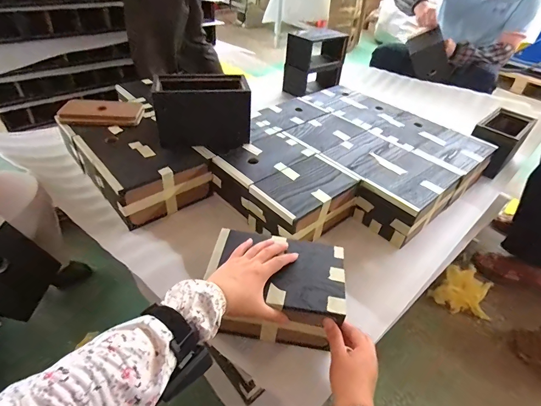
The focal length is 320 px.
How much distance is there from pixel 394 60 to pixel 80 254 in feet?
5.186

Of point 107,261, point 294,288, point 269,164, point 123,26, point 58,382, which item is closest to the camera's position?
point 58,382

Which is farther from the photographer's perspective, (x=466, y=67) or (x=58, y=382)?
(x=466, y=67)

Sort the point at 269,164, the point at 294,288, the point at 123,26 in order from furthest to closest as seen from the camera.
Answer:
1. the point at 123,26
2. the point at 269,164
3. the point at 294,288

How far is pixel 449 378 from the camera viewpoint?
34.74 inches

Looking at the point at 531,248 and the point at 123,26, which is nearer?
the point at 531,248

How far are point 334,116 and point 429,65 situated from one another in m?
0.761

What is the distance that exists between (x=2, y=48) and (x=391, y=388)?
5.622 feet

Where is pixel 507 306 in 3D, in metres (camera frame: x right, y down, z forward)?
(0.765, 0.334, 1.034)

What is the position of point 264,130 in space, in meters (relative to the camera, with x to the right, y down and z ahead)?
(-0.017, -0.196, 0.865)

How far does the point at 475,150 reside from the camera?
850mm

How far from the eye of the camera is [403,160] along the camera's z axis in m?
0.788

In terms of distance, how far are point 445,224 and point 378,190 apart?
0.205 meters

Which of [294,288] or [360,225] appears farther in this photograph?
[360,225]

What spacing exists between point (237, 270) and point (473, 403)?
825mm

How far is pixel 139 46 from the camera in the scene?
145.6cm

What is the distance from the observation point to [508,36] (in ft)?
4.908

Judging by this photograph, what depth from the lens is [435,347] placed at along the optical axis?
3.077 feet

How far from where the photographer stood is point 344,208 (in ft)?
2.405

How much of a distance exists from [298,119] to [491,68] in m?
1.083

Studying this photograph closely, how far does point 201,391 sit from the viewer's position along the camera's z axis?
75.5 cm

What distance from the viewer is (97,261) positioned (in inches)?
40.21

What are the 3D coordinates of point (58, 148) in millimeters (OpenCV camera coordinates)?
(-614, -158, 929)
